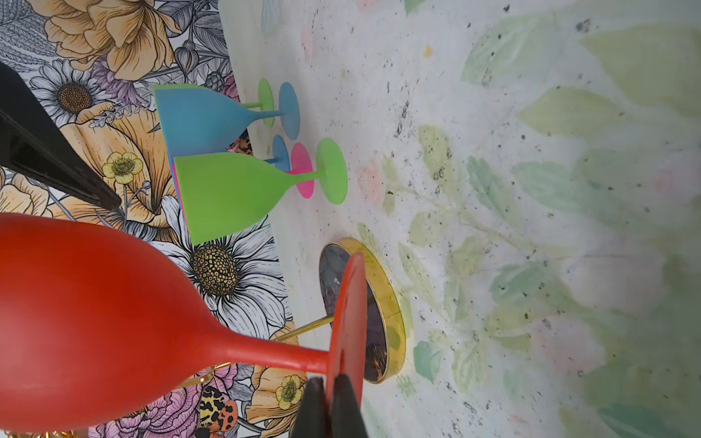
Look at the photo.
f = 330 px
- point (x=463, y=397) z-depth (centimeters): 28.3
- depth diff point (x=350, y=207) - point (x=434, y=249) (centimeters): 10.5
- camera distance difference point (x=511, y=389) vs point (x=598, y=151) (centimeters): 7.8
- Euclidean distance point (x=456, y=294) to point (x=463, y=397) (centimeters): 8.5
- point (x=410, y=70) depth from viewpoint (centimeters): 24.7
